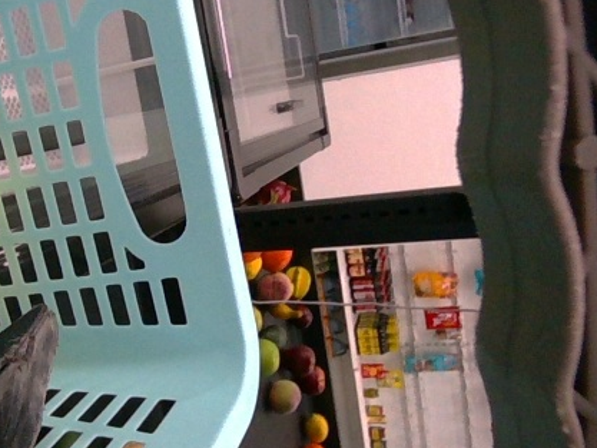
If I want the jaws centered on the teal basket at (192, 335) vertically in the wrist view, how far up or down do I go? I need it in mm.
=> 129 mm down
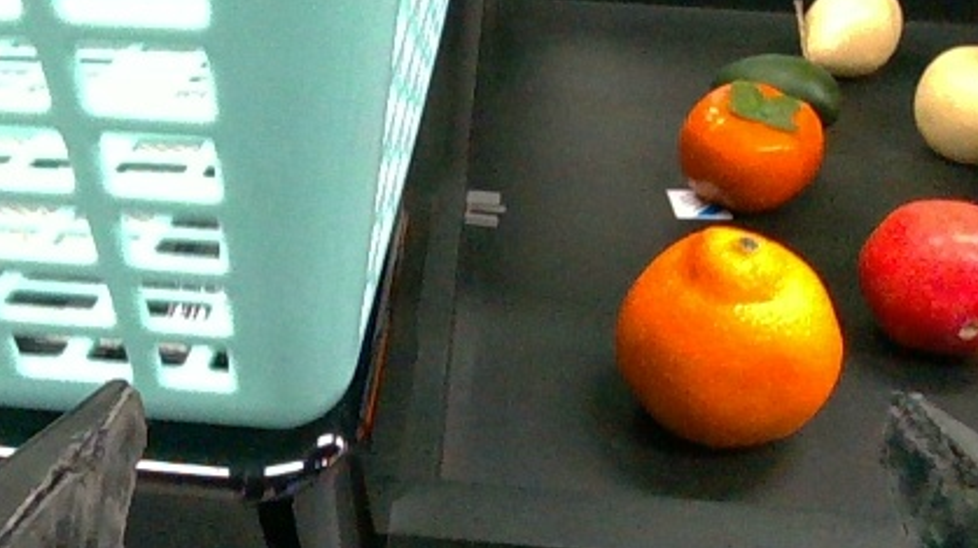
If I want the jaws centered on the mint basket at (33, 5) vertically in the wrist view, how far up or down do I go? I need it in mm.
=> 27 mm up
